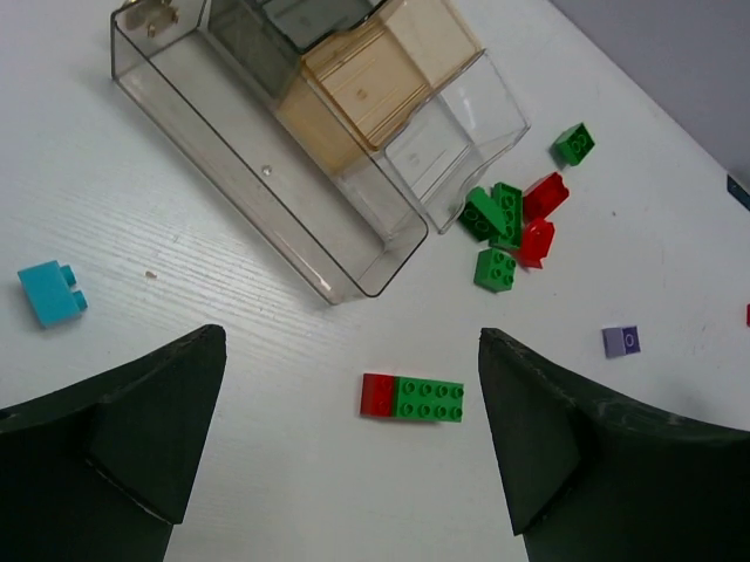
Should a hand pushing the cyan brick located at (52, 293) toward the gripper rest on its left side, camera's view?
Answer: Yes.
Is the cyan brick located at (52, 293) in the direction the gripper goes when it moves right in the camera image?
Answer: No.
